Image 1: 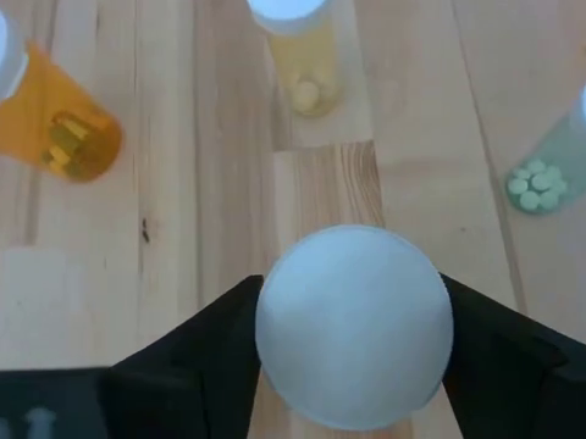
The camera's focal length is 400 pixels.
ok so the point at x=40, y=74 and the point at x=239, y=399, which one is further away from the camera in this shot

the point at x=40, y=74

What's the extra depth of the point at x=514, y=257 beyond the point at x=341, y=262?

0.058 m

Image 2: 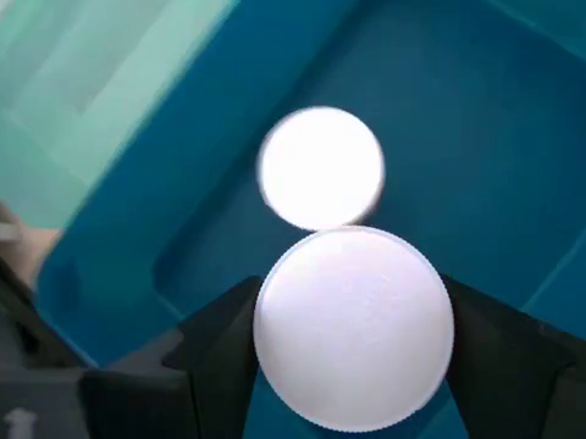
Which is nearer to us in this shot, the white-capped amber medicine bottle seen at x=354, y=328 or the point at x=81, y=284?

the white-capped amber medicine bottle seen at x=354, y=328

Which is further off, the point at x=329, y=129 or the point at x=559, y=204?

the point at x=559, y=204

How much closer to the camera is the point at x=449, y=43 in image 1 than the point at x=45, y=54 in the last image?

0.081 m

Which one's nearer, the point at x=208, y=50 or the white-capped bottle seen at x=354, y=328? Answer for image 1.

the white-capped bottle seen at x=354, y=328

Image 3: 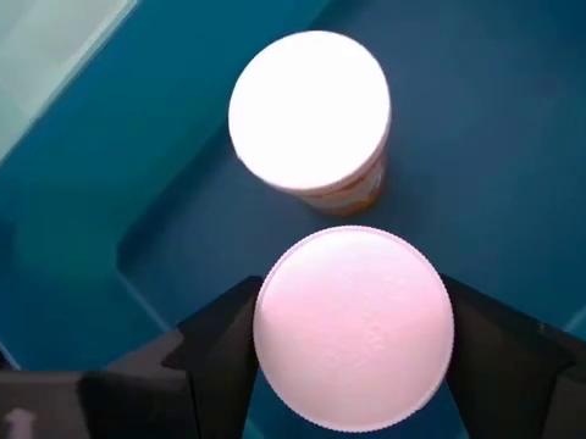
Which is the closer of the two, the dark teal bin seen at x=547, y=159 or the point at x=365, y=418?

the point at x=365, y=418

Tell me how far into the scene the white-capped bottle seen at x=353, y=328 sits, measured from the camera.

0.086 m

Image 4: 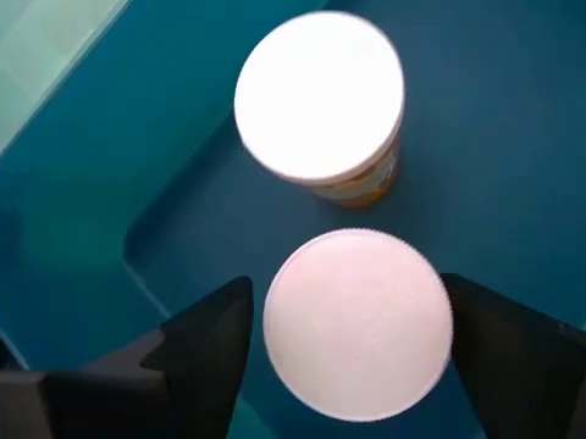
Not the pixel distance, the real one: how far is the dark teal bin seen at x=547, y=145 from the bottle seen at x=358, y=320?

0.115 m

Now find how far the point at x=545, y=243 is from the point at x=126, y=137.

0.167 m

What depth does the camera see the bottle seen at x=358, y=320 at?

0.096 m

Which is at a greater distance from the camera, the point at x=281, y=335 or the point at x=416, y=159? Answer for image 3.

the point at x=416, y=159

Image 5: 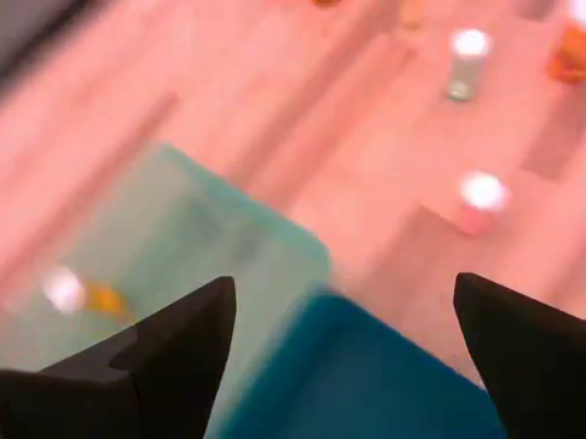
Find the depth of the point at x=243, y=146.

0.396 m

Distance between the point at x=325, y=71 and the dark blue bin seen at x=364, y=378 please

0.298 m

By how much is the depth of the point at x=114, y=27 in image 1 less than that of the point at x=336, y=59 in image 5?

0.205 m

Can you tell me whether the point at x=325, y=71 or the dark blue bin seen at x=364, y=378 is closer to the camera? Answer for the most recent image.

the dark blue bin seen at x=364, y=378

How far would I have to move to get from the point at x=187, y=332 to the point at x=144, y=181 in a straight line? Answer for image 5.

0.360 m

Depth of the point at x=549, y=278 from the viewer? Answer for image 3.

0.151 m

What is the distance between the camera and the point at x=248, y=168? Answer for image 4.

0.181 m

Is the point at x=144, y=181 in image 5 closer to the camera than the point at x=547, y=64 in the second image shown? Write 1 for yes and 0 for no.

0

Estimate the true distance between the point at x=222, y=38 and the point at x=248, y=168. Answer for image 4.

0.055 m

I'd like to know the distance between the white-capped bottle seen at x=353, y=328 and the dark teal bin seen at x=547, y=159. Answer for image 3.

0.125 m

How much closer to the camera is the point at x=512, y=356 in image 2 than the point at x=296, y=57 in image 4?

0.045 m

